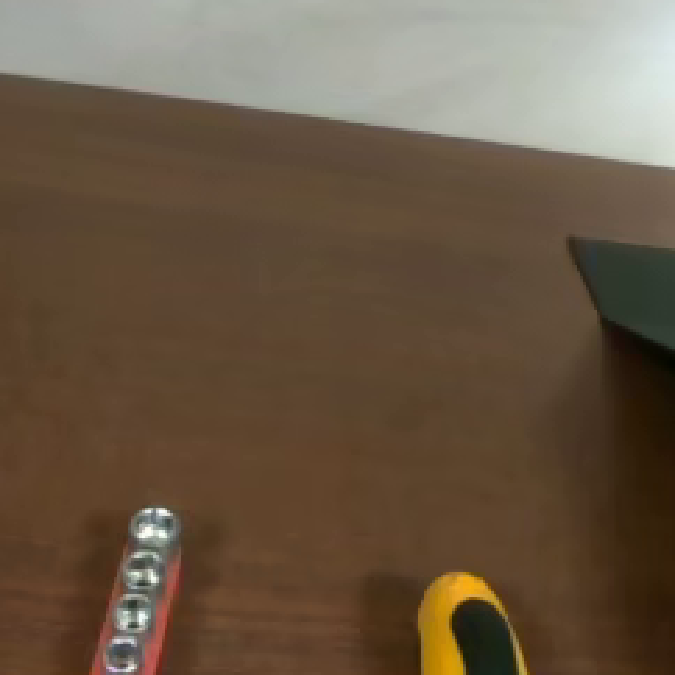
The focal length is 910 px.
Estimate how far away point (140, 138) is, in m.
0.560
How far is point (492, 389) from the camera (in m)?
0.400
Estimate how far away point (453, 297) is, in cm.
45.9
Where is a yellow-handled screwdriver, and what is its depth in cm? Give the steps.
Position in the image: (475, 665)
Edges: (423, 656), (521, 650)
Span in pixels = sqrt((521 - 423)**2 + (656 - 650)**2) = 98 px
Actual span ~ 2.7 cm
Depth = focal length * actual span / span in pixels = 910 * 2.7 / 98 = 25.1 cm
